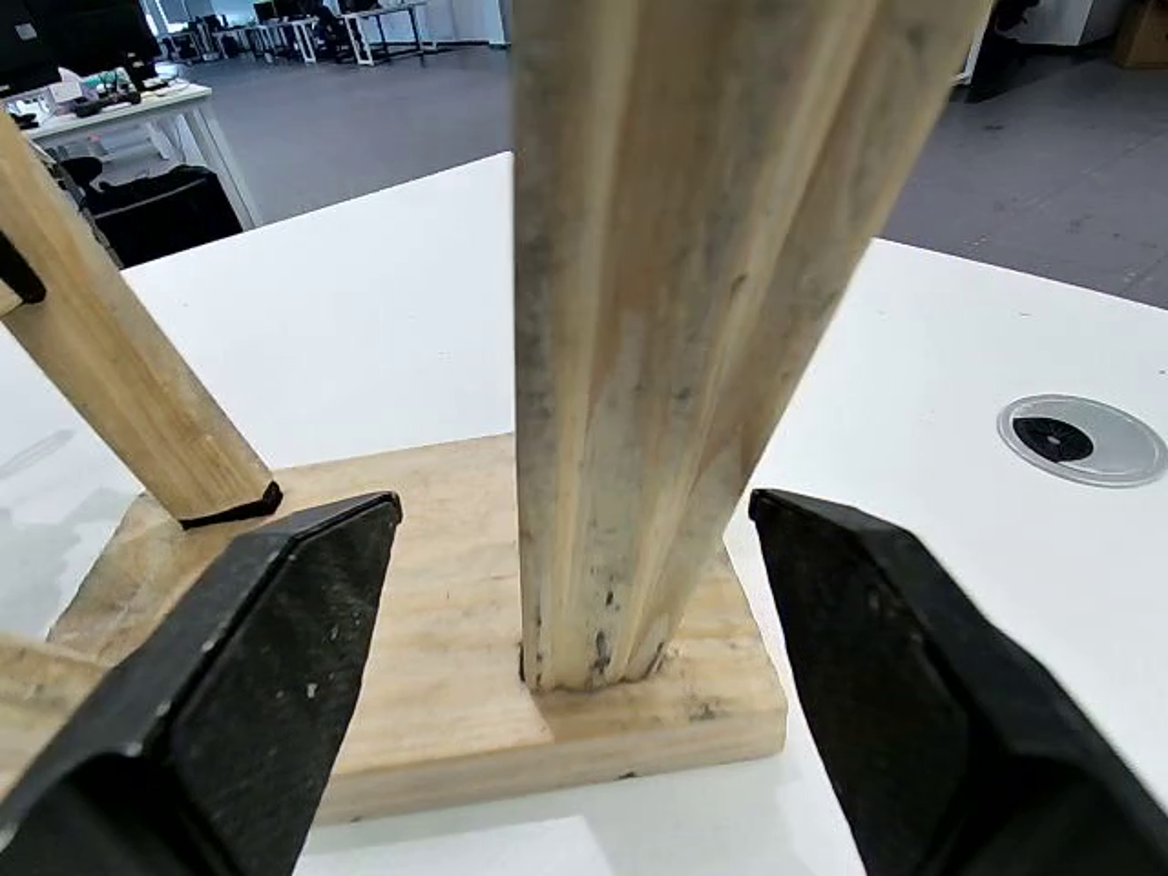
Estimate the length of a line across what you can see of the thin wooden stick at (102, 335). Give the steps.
Actual span ≈ 3.7 cm
Edges: (48, 376), (142, 307)
Span in pixels = √((142 - 48)² + (376 - 307)²) = 117 px
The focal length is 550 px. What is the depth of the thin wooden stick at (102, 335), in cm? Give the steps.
Distance from the camera = focal length × actual span / span in pixels = 550 × 3.7 / 117 = 17.4 cm
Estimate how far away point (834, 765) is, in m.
0.076
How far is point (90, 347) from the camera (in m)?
0.177
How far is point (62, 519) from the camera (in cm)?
28.6
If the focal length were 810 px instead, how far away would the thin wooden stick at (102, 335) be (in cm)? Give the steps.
Distance from the camera = focal length × actual span / span in pixels = 810 × 3.7 / 117 = 25.6 cm
